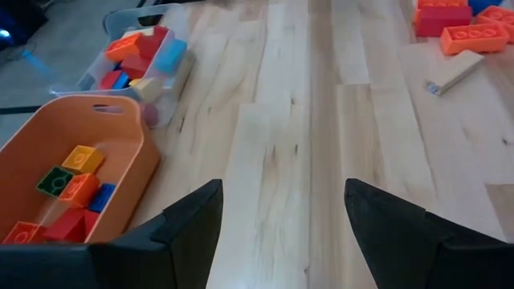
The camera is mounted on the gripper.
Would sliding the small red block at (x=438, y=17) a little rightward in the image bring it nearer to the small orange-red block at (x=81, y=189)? No
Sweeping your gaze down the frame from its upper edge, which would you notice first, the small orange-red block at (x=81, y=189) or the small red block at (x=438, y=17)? The small red block
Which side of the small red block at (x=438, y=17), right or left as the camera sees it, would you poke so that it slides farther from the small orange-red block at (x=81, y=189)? Left
